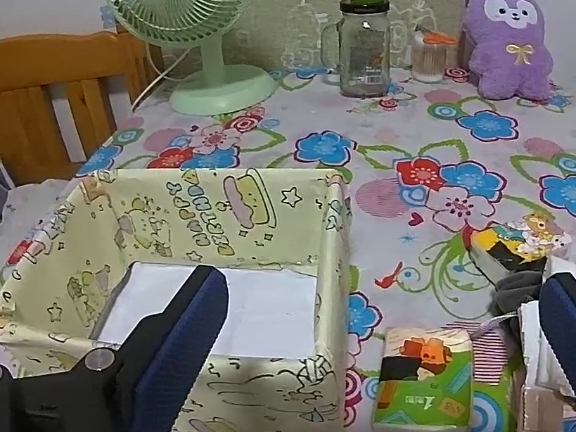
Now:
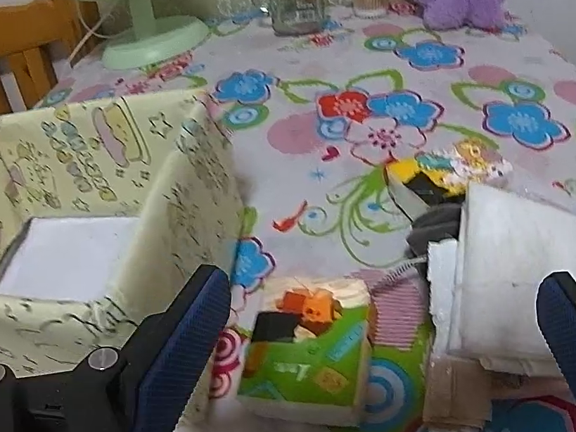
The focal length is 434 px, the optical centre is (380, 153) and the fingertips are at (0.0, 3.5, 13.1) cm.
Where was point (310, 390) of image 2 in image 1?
[436, 415]
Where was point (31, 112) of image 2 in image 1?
[151, 168]
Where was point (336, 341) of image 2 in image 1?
[452, 378]
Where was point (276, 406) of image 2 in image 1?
[406, 429]
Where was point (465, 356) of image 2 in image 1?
[549, 387]
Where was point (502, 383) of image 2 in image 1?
[570, 407]
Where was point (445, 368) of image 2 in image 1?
[534, 396]
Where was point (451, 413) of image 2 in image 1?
[539, 428]
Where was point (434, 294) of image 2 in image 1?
[526, 342]
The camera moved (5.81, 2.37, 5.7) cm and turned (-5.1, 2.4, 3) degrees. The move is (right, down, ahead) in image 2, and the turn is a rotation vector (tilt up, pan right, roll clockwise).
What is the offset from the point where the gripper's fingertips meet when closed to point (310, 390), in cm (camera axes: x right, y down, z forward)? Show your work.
In image 1: (436, 415)
Lens distortion: too large to triangulate
Depth ≈ 16.1 cm
Right of the camera ≈ -2.9 cm
Down from the camera ≈ 9.9 cm
From the fingertips = (right, down, depth) - fingertips = (-2.9, 9.9, 16.1) - (0.0, 3.5, 13.1) = (-2.9, 6.4, 3.0) cm
Would closing now pinch that exact spot? no
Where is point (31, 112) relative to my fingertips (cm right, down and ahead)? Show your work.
In image 1: (151, 168)
Lens distortion: too large to triangulate
Depth ≈ 21.7 cm
Right of the camera ≈ -23.1 cm
Down from the camera ≈ -2.7 cm
From the fingertips = (right, down, depth) - fingertips = (-23.1, -2.7, 21.7) - (0.0, 3.5, 13.1) = (-23.1, -6.2, 8.6) cm
Would closing now pinch that exact spot? no
